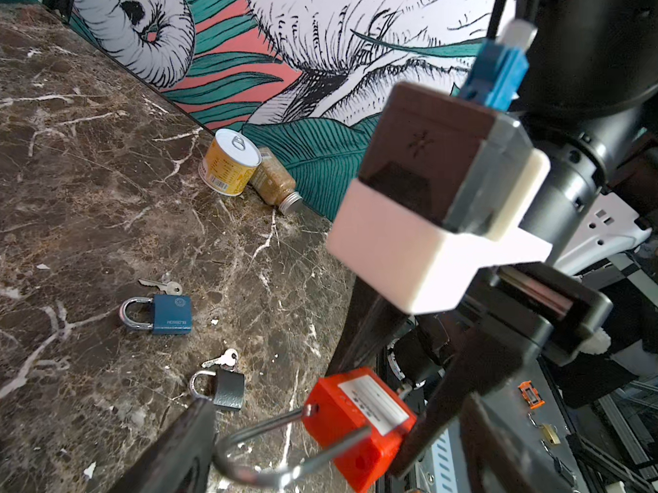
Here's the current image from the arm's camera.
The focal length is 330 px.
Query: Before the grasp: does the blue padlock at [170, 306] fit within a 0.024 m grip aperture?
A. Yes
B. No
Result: B
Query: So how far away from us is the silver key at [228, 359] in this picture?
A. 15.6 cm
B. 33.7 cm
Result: B
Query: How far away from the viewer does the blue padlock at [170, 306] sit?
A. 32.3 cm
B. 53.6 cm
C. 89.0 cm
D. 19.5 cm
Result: A
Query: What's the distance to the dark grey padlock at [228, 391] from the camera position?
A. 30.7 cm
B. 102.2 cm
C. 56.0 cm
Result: A
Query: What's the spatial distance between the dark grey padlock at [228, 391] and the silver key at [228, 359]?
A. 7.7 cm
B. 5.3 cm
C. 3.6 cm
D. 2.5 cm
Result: C
